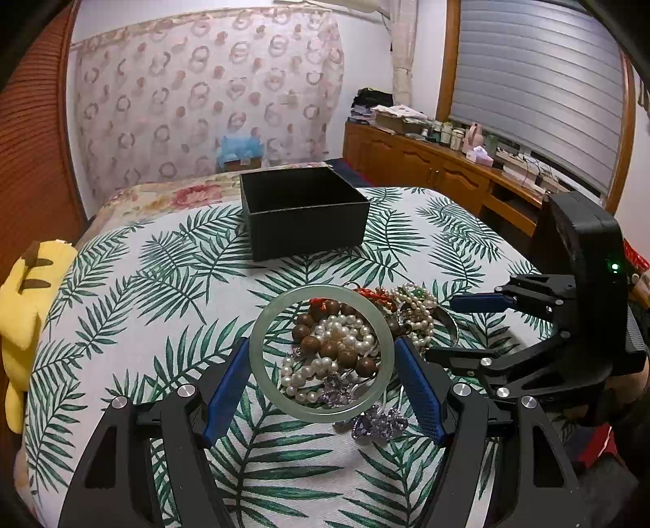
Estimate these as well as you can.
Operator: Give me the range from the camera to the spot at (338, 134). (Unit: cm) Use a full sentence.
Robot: From the look of it, the spot at (338, 134) is 209.7 cm from the camera.
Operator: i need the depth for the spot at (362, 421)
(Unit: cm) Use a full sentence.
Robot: The estimated depth of the spot at (362, 421) from the camera is 13.1 cm.
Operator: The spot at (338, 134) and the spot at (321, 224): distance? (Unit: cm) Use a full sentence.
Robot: The direct distance between the spot at (338, 134) and the spot at (321, 224) works out to 226.0 cm.
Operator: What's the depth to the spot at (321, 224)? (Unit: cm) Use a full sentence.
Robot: Seen from the camera, the spot at (321, 224) lies at a depth of 25.0 cm.
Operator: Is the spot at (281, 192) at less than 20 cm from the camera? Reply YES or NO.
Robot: NO
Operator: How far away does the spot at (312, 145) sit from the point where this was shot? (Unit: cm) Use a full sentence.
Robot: The photo places the spot at (312, 145) at a depth of 202.0 cm.
